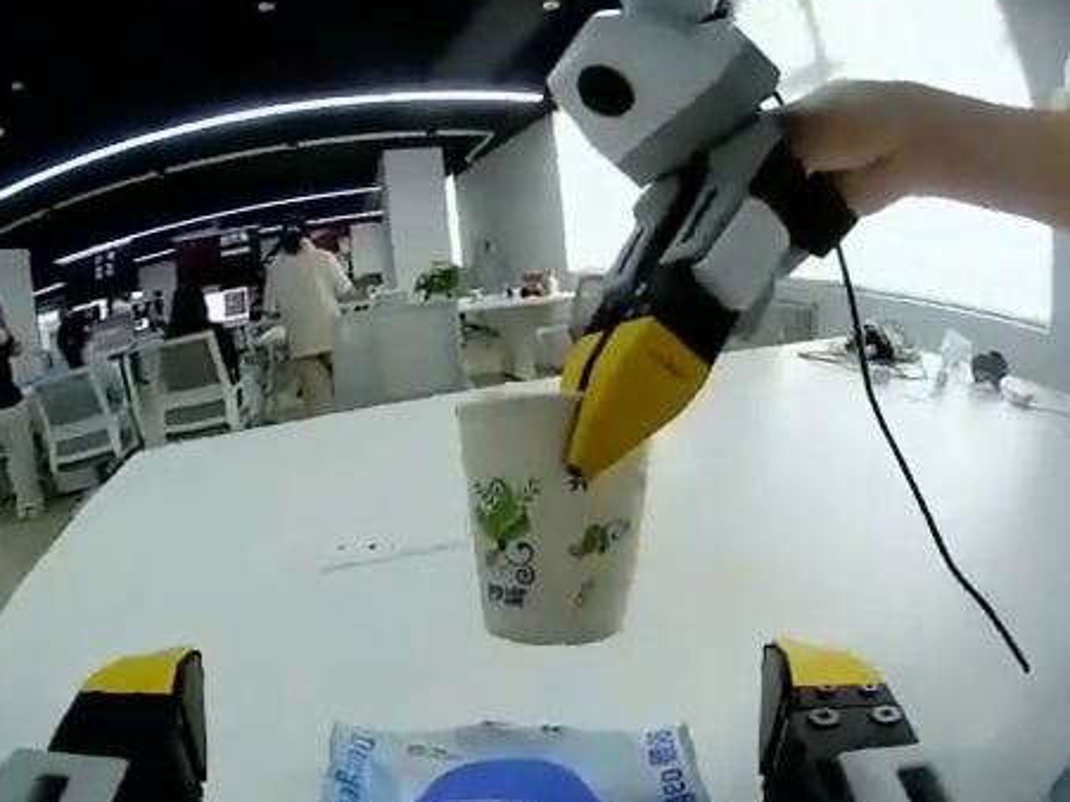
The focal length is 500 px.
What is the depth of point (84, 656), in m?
0.331
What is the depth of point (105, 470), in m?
2.419
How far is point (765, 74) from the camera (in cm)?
13.0
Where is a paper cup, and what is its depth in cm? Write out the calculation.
Pixel: (553, 535)
Edges: (470, 518), (641, 518)
Apparent size = 641 - 470 = 171 px
True size ≈ 5.6 cm
Distance from the camera = focal length * true size / apparent size = 500 * 5.6 / 171 = 16.4 cm
